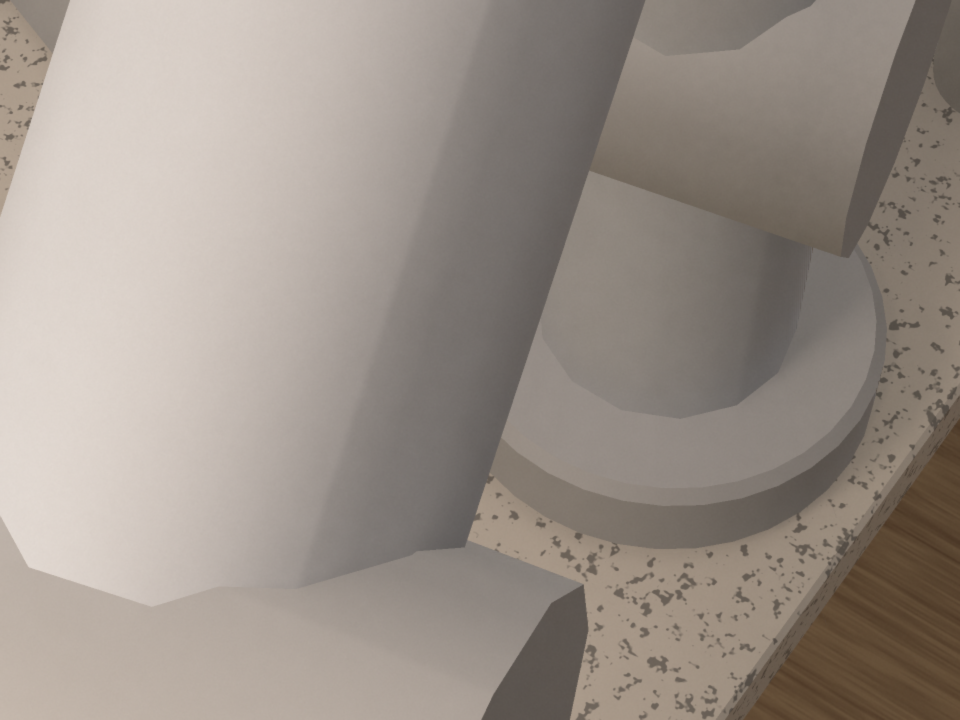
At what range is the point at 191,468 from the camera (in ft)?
1.17

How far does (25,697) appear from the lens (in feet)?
1.14

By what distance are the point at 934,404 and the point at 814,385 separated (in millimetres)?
60

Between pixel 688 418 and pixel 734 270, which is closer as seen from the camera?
pixel 734 270

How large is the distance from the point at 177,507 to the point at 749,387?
0.47 meters

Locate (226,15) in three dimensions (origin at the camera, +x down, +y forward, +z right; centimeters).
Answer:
(-4.8, 35.6, -3.5)

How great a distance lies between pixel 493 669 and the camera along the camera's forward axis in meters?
0.35

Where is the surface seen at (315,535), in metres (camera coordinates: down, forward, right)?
(0.025, 0.361, -0.023)

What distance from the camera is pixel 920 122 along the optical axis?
0.92 meters

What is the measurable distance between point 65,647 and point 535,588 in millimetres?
70

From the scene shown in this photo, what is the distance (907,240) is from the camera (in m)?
0.89

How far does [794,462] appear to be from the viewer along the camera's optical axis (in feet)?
2.62

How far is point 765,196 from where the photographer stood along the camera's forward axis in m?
0.67

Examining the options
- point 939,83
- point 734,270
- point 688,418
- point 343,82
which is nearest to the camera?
point 343,82

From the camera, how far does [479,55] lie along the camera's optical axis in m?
0.36

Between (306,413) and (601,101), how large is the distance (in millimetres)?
68

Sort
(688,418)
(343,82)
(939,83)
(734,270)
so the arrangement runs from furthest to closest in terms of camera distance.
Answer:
(939,83) → (688,418) → (734,270) → (343,82)

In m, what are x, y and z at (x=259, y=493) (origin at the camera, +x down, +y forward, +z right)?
(0.019, 0.358, -0.031)

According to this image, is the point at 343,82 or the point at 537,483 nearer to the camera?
the point at 343,82

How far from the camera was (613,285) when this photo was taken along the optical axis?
75.8 centimetres

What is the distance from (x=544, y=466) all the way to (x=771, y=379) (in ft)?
0.26

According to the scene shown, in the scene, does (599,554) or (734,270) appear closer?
(734,270)
